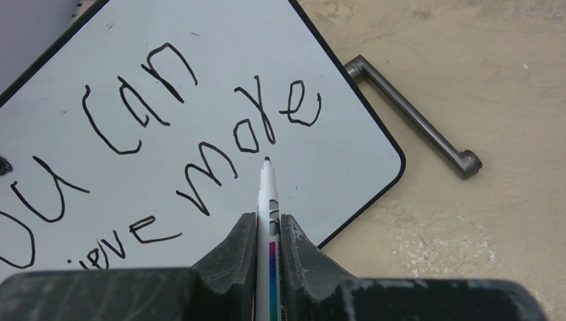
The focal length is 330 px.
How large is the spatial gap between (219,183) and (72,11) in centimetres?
73.2

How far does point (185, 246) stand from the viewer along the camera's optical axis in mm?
328

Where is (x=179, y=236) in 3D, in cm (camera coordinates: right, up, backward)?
(-10.2, -7.5, -32.3)

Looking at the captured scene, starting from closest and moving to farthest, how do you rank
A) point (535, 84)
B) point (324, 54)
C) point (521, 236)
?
point (324, 54) → point (521, 236) → point (535, 84)

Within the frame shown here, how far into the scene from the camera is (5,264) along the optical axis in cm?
29.0

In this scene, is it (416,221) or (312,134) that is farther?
(416,221)

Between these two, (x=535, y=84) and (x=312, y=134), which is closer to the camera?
(x=312, y=134)

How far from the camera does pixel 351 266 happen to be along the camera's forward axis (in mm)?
360

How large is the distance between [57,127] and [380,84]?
32.9 cm

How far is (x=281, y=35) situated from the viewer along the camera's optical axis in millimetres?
276

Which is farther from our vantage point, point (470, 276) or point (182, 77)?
point (470, 276)

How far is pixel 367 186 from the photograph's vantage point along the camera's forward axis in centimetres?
34.0

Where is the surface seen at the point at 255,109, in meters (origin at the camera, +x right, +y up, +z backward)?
(-0.025, 0.045, -0.296)

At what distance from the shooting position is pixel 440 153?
13.92 inches

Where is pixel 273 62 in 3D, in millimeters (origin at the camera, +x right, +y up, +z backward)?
(-8, 83, -284)

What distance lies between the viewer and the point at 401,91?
40.7 centimetres

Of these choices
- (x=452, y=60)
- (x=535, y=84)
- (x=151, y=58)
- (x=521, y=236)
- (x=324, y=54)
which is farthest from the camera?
(x=452, y=60)

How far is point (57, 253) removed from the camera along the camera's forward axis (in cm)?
29.9

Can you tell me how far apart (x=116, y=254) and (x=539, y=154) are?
43.0cm

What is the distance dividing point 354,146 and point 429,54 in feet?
0.577

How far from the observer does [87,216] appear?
0.293 meters

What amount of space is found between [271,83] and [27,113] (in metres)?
0.194

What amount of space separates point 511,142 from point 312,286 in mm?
365
